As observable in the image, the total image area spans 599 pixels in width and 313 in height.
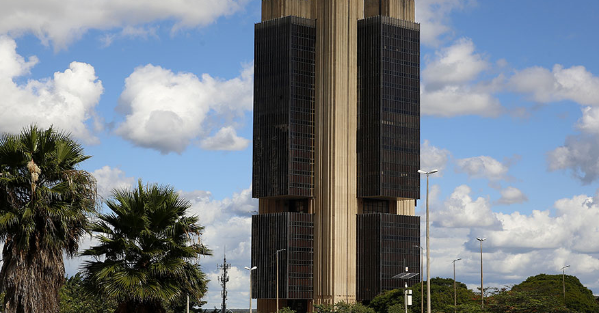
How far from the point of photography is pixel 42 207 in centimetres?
2593

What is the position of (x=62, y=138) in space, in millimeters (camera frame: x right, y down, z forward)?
(-7770, -593, 27199)

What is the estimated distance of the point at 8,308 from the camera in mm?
25608

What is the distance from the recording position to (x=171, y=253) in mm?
26077

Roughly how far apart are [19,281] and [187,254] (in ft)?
17.1

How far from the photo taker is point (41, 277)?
2595 centimetres

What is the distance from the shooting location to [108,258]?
25835mm

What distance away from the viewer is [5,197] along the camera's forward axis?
85.3ft

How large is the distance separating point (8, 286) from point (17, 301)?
583 mm

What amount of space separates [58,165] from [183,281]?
5560 mm

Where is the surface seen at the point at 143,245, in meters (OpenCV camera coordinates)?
(-4.89, 2.79, 25.87)

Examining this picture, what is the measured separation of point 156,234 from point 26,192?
4413mm

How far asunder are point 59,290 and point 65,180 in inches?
144

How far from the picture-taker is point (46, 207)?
26.0m

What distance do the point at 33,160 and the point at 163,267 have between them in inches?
219

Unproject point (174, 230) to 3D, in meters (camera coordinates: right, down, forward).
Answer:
(-3.97, 2.35, 26.21)

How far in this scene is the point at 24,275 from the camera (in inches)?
1009

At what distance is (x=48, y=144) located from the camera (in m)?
26.7
